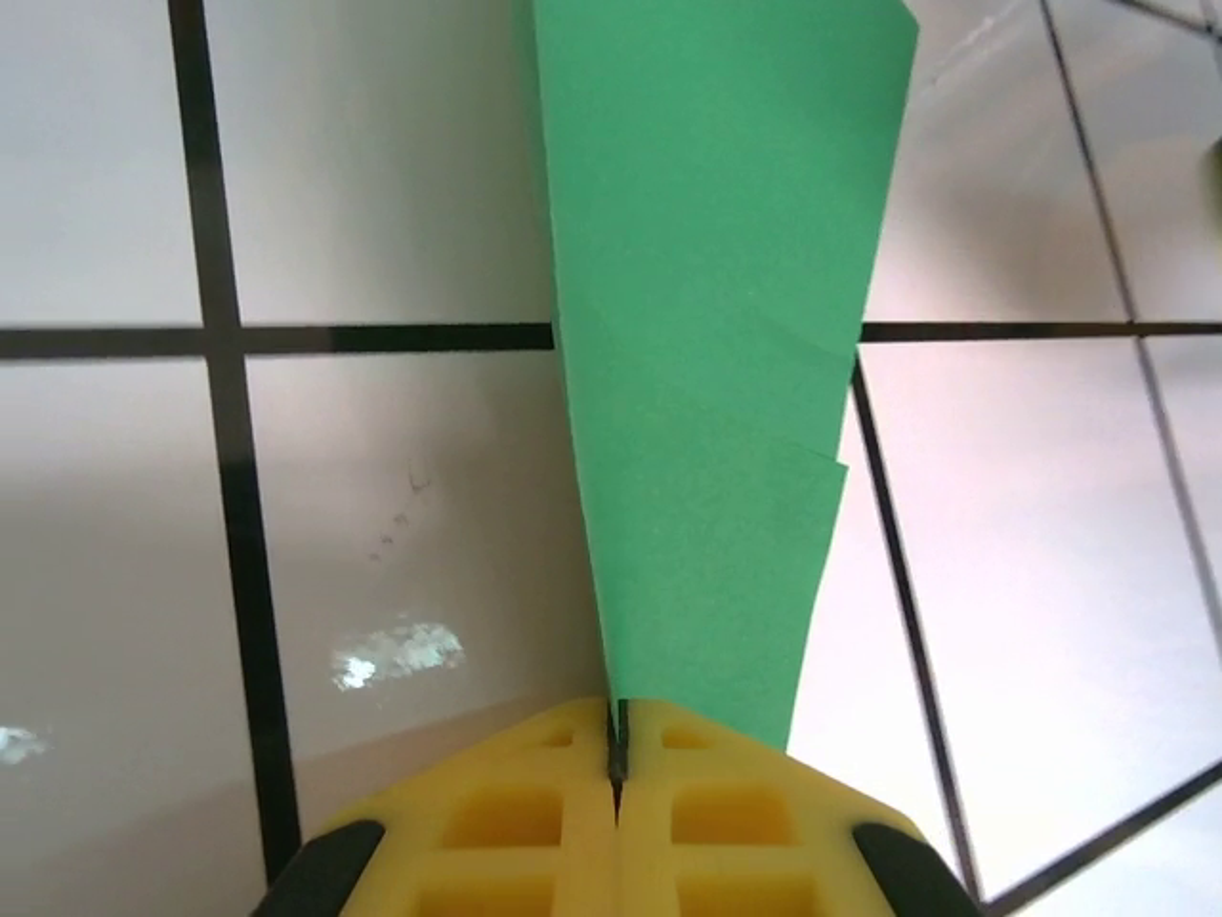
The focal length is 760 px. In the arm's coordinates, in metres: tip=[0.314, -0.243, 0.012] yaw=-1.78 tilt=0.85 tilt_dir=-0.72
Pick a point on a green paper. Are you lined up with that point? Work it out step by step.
Green paper: at (722, 132)
Going straight down, the gripper lands at: (599, 734)
Gap right in the image ≈ 0.018 m
Gap up in the image ≈ 0.091 m
Image right, in the arm's axes = (cos(yaw), sin(yaw)) = (cos(-1.78), sin(-1.78)) = (-0.208, -0.978)
Image up, in the arm's axes = (-sin(yaw), cos(yaw)) = (0.978, -0.208)
Move = gap right × image right + gap up × image up = 0.018 × (-0.208, -0.978) + 0.091 × (0.978, -0.208) = (0.085, -0.037) m
Goal = tip + move = (0.314, -0.243) + (0.085, -0.037) = (0.399, -0.280) m
Distance to move = √(0.085² + (-0.037)²) = 0.093 m
Lined up (within 0.02 m)? 0.093 ≥ 0.02, so no
